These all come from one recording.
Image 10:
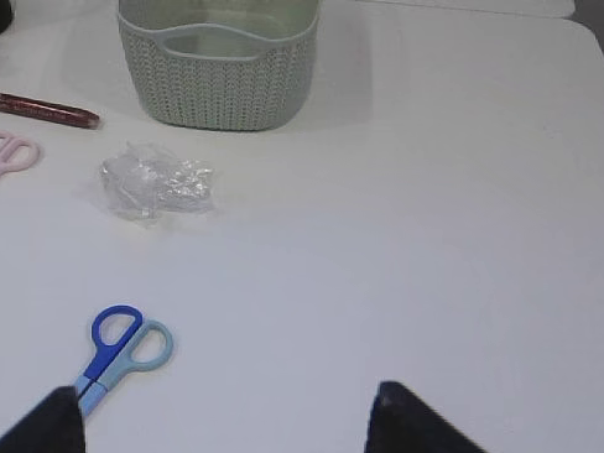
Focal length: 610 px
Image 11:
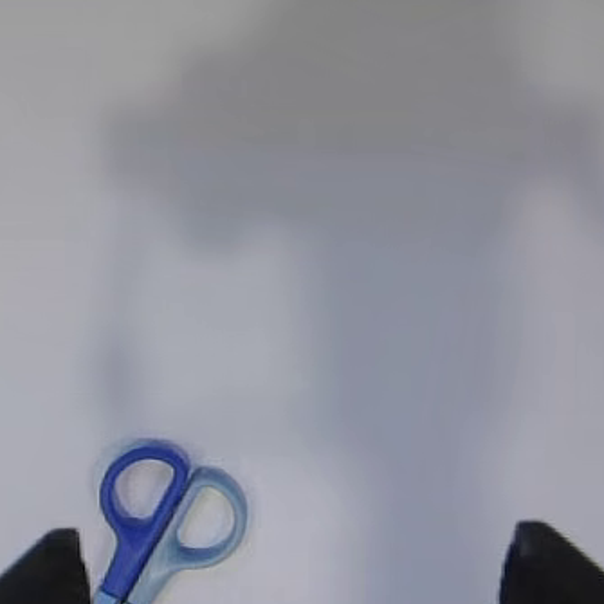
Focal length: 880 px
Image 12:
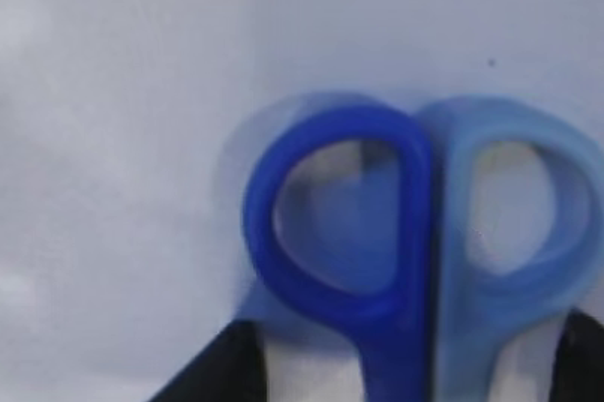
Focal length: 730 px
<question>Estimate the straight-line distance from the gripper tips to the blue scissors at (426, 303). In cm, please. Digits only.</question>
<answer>1.4</answer>
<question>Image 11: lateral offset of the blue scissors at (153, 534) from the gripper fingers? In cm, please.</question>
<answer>left by 4.6</answer>
